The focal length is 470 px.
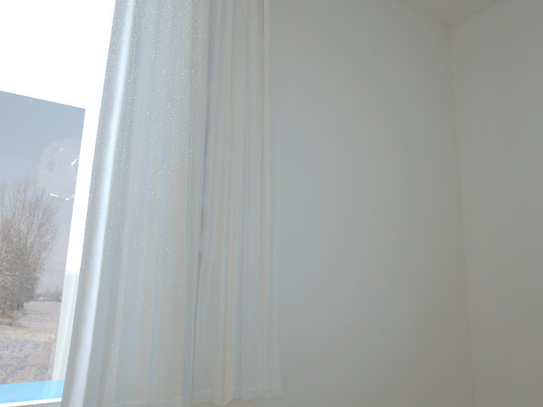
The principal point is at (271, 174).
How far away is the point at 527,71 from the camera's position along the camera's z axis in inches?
102

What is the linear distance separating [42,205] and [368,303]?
1.50 metres

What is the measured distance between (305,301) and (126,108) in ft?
3.62

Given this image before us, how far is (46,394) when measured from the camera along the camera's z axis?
1.53 metres

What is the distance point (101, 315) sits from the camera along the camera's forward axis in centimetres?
149

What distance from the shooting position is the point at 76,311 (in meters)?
1.50

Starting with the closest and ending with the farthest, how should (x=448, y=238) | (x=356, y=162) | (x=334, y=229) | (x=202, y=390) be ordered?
(x=202, y=390)
(x=334, y=229)
(x=356, y=162)
(x=448, y=238)

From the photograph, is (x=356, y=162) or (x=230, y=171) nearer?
(x=230, y=171)

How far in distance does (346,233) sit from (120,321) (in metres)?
1.15

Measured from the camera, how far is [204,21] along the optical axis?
1.92 m

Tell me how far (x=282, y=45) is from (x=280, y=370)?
144 centimetres

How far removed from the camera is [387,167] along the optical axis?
2508mm

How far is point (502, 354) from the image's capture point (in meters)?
2.48

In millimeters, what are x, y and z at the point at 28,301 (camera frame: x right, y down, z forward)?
(-802, 421, 1552)

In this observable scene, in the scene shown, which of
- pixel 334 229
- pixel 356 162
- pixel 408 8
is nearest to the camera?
pixel 334 229

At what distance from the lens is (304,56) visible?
2311mm

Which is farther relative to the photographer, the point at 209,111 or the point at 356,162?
the point at 356,162

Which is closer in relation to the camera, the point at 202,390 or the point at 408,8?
the point at 202,390

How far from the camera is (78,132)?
174 cm

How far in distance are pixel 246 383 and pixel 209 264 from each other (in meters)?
0.46

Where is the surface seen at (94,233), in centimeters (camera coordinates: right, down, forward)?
(-59, 20, 158)

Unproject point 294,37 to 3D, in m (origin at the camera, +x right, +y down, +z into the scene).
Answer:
(0.11, -0.67, 2.30)

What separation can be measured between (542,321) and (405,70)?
1511 millimetres
